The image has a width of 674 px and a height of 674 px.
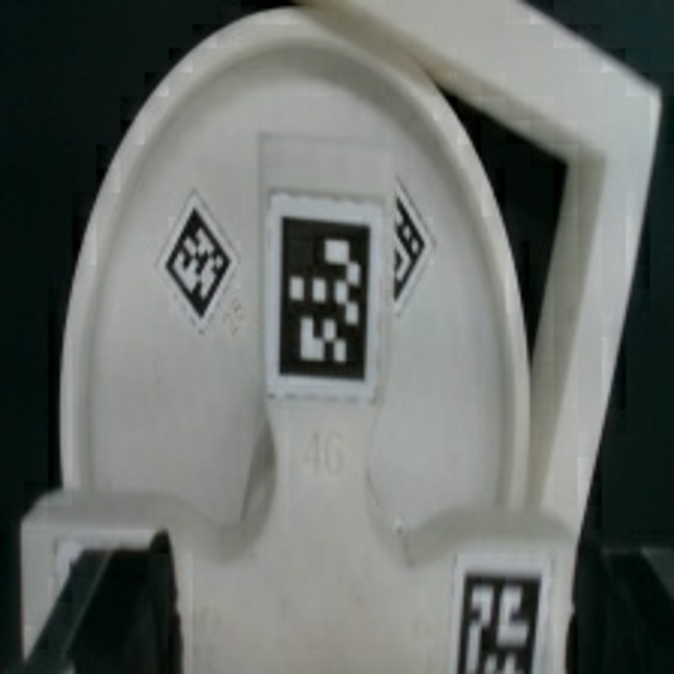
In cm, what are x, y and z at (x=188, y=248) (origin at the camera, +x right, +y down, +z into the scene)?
(-6.7, -2.0, 20.7)

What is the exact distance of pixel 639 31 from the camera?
22.2 cm

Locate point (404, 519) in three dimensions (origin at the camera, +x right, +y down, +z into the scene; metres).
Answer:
(0.030, 0.050, 0.226)

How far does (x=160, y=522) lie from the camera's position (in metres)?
0.101

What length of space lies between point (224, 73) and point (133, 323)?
0.072m

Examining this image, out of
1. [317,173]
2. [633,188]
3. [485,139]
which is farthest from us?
[485,139]

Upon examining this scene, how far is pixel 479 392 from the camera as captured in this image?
8.81 inches

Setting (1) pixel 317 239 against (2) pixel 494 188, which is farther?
(2) pixel 494 188

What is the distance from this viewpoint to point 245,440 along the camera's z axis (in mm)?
217

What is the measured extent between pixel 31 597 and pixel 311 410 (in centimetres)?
6.5

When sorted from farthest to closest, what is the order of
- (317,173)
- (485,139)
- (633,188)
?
(485,139)
(633,188)
(317,173)

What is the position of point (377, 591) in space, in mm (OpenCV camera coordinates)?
(8, 34, 112)

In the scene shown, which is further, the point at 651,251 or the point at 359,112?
the point at 651,251

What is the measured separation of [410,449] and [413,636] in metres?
0.112

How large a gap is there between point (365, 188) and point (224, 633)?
0.066m

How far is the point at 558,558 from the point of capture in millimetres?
117

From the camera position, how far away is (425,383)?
22.3 cm

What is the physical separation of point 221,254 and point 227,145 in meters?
0.026

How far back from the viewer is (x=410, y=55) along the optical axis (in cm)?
19.7

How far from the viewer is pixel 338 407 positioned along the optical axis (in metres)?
0.108

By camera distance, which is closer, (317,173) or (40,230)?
(317,173)

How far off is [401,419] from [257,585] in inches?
4.87

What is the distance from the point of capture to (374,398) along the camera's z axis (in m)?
0.108
